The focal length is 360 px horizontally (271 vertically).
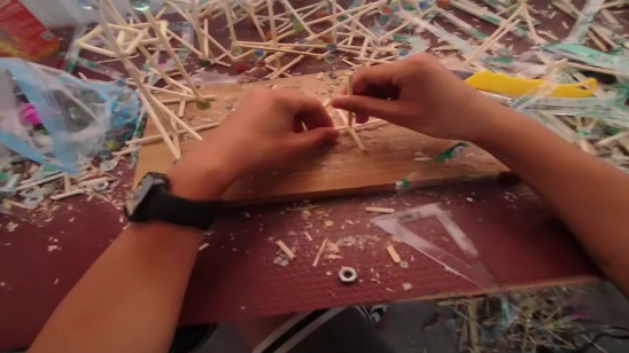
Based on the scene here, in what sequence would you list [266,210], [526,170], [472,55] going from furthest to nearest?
[472,55] > [266,210] > [526,170]

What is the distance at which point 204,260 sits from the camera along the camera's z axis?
30.8cm

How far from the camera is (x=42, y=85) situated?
32.9 cm

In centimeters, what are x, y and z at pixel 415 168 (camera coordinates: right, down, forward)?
(8.8, -1.1, 31.8)

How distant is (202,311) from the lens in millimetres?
284

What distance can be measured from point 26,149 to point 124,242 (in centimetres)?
23.1

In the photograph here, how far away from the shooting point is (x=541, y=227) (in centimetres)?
30.0

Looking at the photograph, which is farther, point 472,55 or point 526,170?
point 472,55

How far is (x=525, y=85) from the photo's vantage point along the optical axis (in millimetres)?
351

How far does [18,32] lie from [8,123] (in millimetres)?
228

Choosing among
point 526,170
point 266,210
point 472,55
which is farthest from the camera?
point 472,55

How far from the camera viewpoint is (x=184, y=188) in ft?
0.798

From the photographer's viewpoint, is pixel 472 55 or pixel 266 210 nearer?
pixel 266 210

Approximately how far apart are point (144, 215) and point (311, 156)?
0.148 meters

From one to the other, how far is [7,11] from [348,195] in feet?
1.770

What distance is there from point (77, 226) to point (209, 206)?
159 mm

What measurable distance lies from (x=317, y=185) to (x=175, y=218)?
121 millimetres

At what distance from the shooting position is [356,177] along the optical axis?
1.038ft

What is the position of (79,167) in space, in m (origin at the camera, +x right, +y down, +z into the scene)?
(-0.243, -0.014, 0.374)

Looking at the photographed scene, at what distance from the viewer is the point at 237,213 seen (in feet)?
1.082

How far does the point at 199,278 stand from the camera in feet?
0.984

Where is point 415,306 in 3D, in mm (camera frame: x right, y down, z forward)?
(279, 469, 1068)
